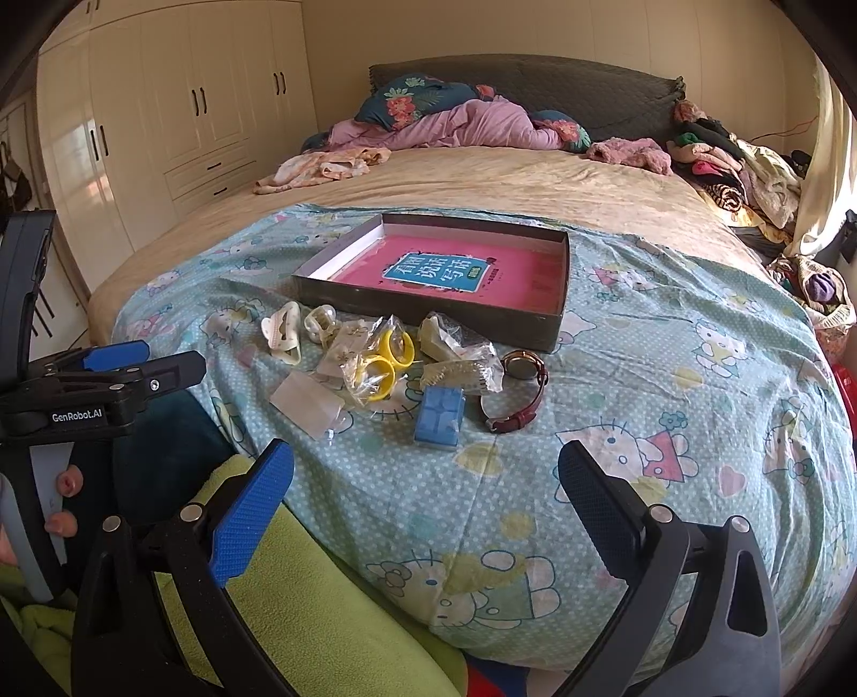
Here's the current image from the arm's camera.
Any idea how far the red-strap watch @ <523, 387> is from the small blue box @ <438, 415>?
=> About 0.086m
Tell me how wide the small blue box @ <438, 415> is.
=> About 0.031m
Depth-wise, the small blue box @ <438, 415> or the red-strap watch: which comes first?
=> The small blue box
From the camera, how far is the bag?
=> About 0.266m
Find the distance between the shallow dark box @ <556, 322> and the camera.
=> About 0.268m
